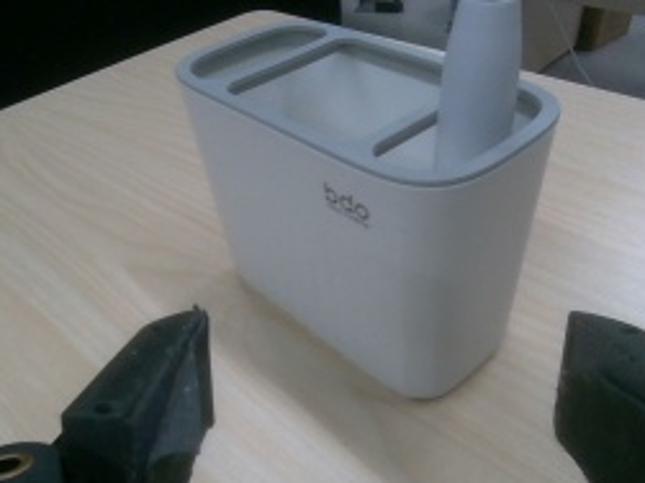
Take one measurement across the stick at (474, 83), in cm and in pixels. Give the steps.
Real span: about 2.2 cm
Edges: (443, 80), (517, 89)
Apparent span = sqrt((517 - 443)^2 + (89 - 80)^2) = 75 px
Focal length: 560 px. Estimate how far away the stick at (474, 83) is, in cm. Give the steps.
Distance = focal length * real span / apparent span = 560 * 2.2 / 75 = 16.4 cm
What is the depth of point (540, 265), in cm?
29.5
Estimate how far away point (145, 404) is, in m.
0.07
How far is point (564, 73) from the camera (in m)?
2.09
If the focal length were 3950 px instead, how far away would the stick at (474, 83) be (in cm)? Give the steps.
Distance = focal length * real span / apparent span = 3950 * 2.2 / 75 = 115.9 cm
